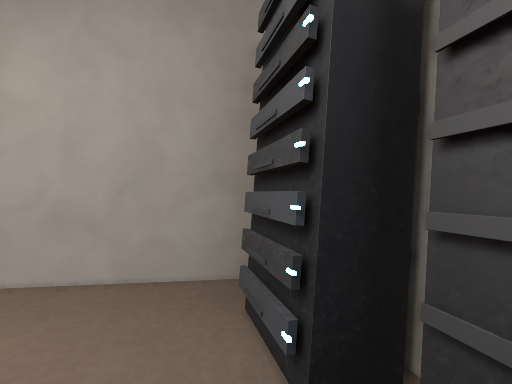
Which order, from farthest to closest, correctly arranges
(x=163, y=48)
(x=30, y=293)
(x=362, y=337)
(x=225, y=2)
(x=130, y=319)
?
(x=225, y=2) > (x=163, y=48) > (x=30, y=293) > (x=130, y=319) > (x=362, y=337)

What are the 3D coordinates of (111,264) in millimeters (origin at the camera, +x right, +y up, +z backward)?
(-1129, -566, -1844)

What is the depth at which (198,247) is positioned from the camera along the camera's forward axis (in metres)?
2.056

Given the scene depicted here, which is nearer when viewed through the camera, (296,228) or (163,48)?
(296,228)

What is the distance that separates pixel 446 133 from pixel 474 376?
0.593 metres

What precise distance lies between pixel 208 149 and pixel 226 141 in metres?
0.181

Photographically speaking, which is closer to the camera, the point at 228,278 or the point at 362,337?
the point at 362,337

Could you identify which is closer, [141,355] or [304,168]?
[304,168]

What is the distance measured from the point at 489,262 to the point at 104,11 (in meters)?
2.656

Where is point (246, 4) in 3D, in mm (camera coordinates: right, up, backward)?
(-89, 1749, -2201)

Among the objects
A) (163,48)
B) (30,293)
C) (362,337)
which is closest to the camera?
(362,337)

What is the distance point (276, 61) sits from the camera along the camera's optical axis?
119.7 centimetres

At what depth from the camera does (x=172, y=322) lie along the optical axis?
53.77 inches

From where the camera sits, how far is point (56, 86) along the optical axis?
5.688 feet

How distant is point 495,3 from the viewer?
1.778 ft

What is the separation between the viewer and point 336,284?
0.881 meters

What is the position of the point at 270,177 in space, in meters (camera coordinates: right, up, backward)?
(0.082, 0.082, -1.340)

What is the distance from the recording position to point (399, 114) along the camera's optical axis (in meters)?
0.983

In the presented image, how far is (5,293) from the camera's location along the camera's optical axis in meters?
1.568

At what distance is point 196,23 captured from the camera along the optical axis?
2055 mm

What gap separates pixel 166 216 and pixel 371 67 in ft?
5.701

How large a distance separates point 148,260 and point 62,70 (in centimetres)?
157.0

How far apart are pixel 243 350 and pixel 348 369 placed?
0.502 meters
